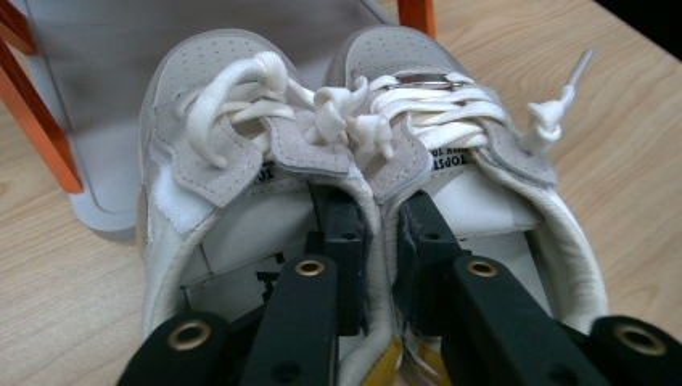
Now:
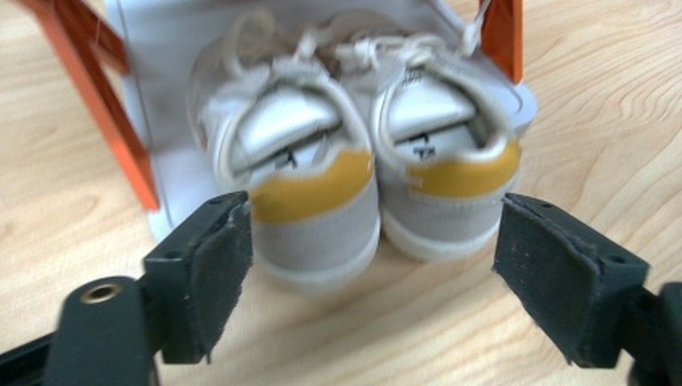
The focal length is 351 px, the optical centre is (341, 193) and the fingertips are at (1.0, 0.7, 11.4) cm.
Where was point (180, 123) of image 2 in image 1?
[104, 105]
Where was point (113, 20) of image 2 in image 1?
[14, 1]
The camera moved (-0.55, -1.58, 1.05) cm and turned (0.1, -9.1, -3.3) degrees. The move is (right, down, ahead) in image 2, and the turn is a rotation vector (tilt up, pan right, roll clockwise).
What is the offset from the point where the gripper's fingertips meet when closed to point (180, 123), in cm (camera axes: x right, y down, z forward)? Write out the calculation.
Match in image 1: (104, 105)
Lens distortion: small
Corrected for the turn = (104, 105) rotated by (-0.1, 9.1, 3.3) degrees = (183, 102)
Disparity in y = 102 - 123 = -21 px
Pixels from centre = 102 - 193 = -91 px
Depth = (focal length * move down - pixels from centre * move ahead) / disparity = (351 * (-1.58) - (-91) * 1.05) / (-21) = (-554.58 - (-95.55)) / (-21) = -459.03 / (-21) = 21.9 cm
Right of the camera = (x - centre x) * depth / focal length = (180 - 341) * 21.9 / 351 = -10.0 cm
Down from the camera = (y - centre y) * depth / focal length = (123 - 193) * 21.9 / 351 = -4.4 cm
From the fingertips = (right, down, depth) - fingertips = (-10.0, -4.4, 21.9) - (1.0, 0.7, 11.4) = (-11.0, -5.1, 10.5) cm
Would the fingertips close on that exact spot? no
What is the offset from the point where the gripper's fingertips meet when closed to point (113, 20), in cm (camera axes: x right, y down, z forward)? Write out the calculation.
Match in image 1: (14, 1)
Lens distortion: small, but the parallax is too slight for a reliable depth
Depth by eye: about 25.6 cm
Right of the camera: about -16.9 cm
Down from the camera: about -12.8 cm
From the fingertips = (right, down, depth) - fingertips = (-16.9, -12.8, 25.6) - (1.0, 0.7, 11.4) = (-17.9, -13.5, 14.2) cm
Would the fingertips close on that exact spot? no
